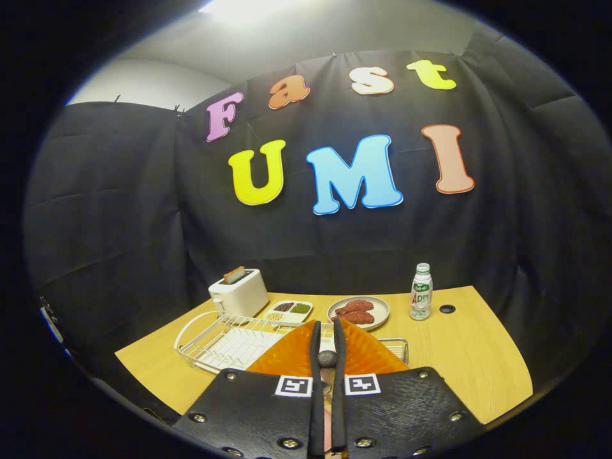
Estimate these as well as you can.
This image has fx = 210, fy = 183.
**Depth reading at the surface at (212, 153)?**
Roughly 96.5 centimetres.

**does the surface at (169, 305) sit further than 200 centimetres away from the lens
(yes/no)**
No.

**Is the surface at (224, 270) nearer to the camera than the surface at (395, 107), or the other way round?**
The surface at (395, 107).

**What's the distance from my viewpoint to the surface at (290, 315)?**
Roughly 64.7 centimetres.

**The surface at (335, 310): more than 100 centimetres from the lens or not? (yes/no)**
No.

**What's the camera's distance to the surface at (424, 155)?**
Roughly 59.9 centimetres.

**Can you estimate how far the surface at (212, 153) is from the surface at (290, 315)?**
Roughly 96.5 centimetres.

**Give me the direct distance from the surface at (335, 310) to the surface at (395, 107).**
Roughly 88.2 centimetres.

